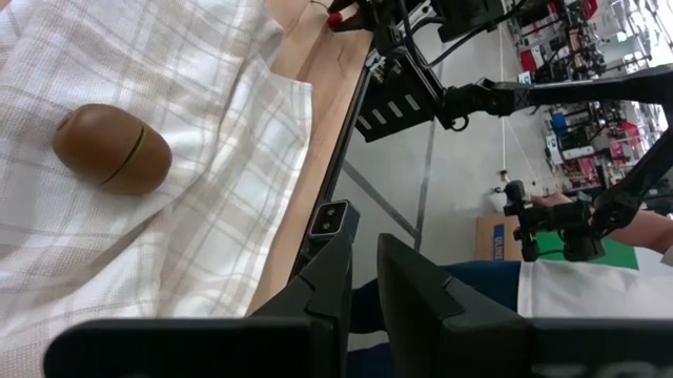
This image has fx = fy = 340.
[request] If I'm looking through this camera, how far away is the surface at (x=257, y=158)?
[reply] 358 millimetres
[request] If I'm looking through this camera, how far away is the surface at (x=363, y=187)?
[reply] 2012 millimetres
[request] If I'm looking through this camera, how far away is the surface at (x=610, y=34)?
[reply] 4244 millimetres
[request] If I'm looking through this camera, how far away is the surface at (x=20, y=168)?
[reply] 198 millimetres
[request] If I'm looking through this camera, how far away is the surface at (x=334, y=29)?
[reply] 532 millimetres
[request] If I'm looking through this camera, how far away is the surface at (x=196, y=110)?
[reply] 305 millimetres
